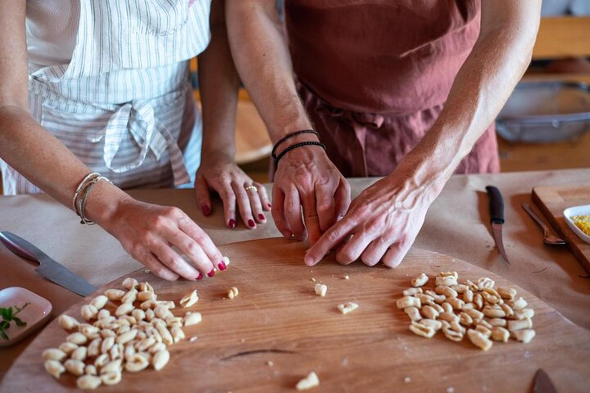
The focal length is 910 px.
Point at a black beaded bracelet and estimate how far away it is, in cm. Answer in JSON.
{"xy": [296, 147], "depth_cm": 132.2}
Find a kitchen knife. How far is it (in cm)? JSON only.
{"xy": [496, 218], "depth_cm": 134.2}
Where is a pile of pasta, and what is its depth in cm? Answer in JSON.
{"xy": [466, 310], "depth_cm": 113.8}
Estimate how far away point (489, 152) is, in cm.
158.6
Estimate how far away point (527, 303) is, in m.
1.14
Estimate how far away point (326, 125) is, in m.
1.54
